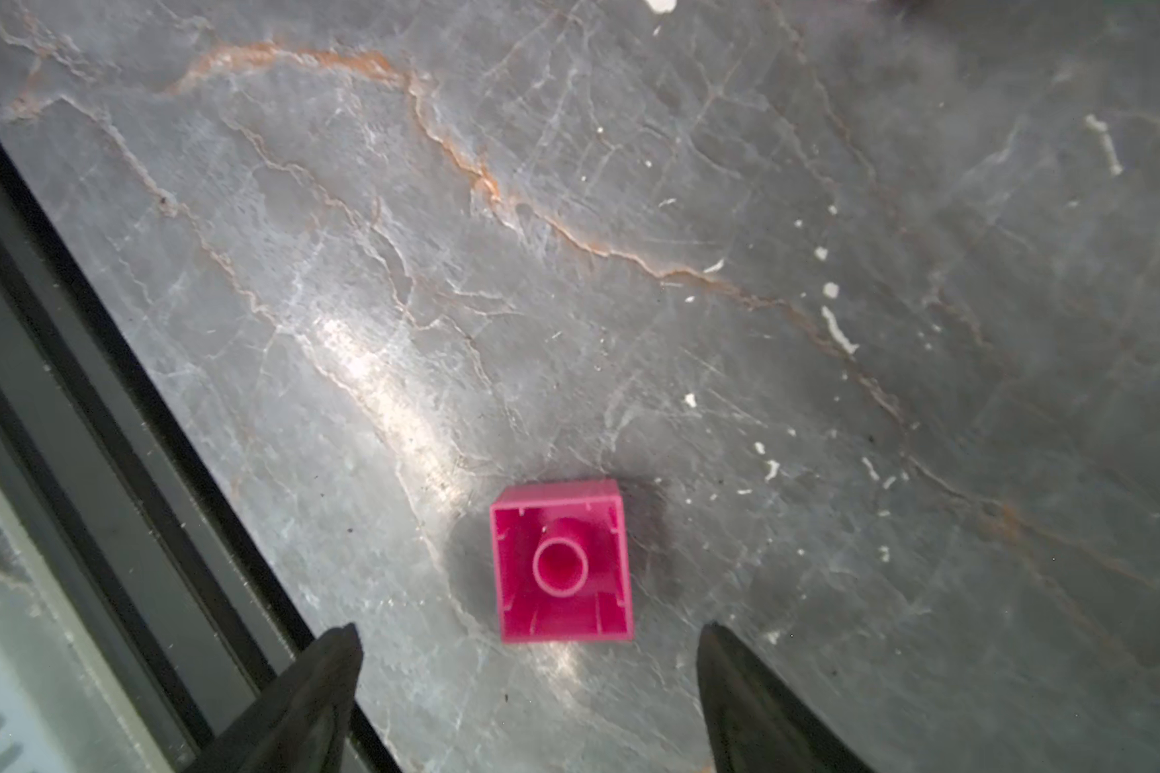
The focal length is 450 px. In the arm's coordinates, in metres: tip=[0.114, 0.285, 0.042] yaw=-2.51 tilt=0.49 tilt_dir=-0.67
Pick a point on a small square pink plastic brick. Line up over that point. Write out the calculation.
Small square pink plastic brick: pixel (564, 559)
Where the gripper would land: (540, 619)
Gap right in the image ≈ 0.005 m
Gap up in the image ≈ 0.014 m
Image right, in the arm's axes = (cos(yaw), sin(yaw)) = (cos(-2.51), sin(-2.51)) = (-0.807, -0.590)
Image up, in the arm's axes = (-sin(yaw), cos(yaw)) = (0.590, -0.807)
Move = gap right * image right + gap up * image up = 0.005 * (-0.807, -0.590) + 0.014 * (0.590, -0.807) = (0.004, -0.014) m
Goal = tip + move = (0.114, 0.285) + (0.004, -0.014) = (0.118, 0.271) m
Length of the move = sqrt(0.004^2 + (-0.014)^2) = 0.015 m
Already lined up (within 0.02 m)? 0.015 < 0.02, so yes
